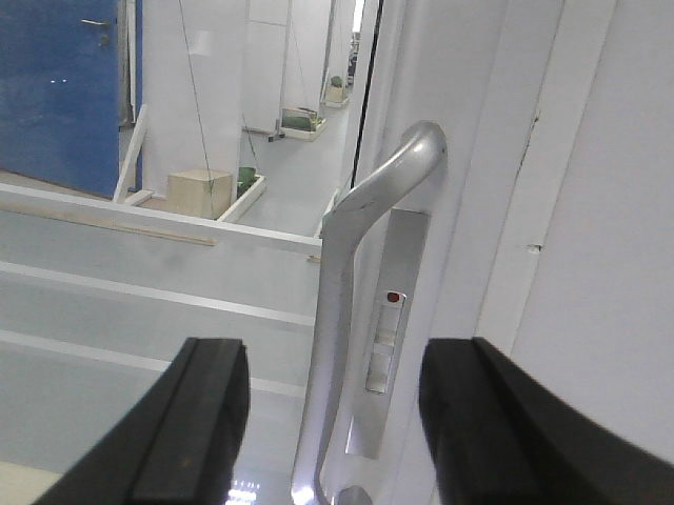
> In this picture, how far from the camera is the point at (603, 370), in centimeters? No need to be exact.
39 cm
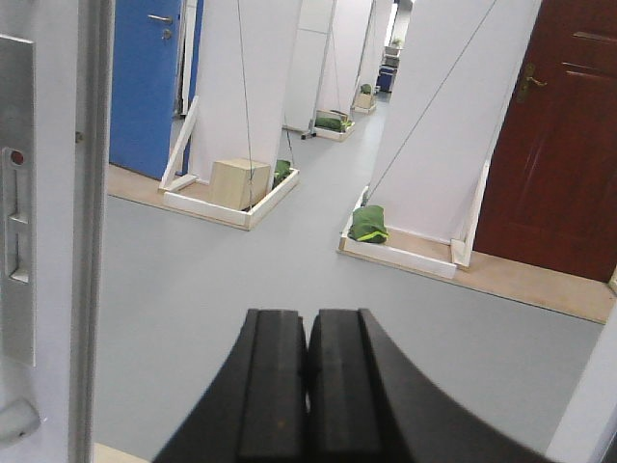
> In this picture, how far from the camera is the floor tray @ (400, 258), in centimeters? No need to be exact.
259 cm
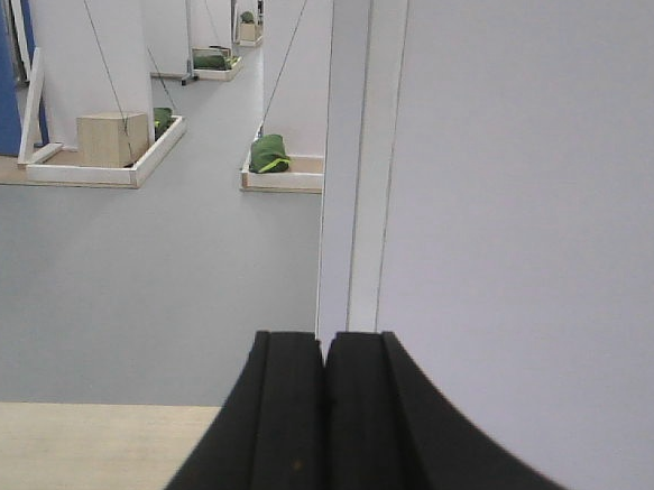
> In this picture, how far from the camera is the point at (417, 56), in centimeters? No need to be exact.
48 cm
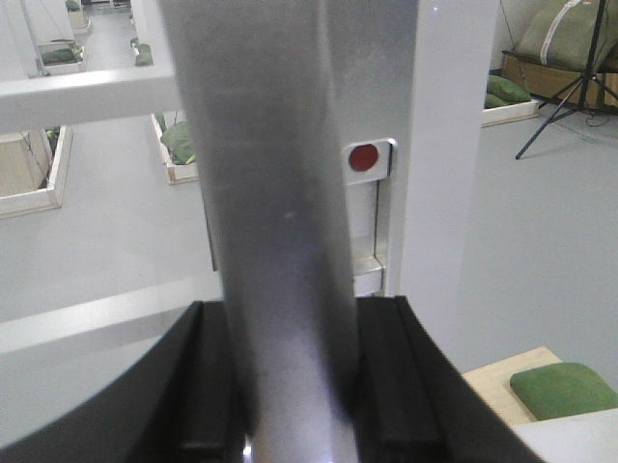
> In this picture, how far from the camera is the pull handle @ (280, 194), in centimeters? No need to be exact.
8 cm
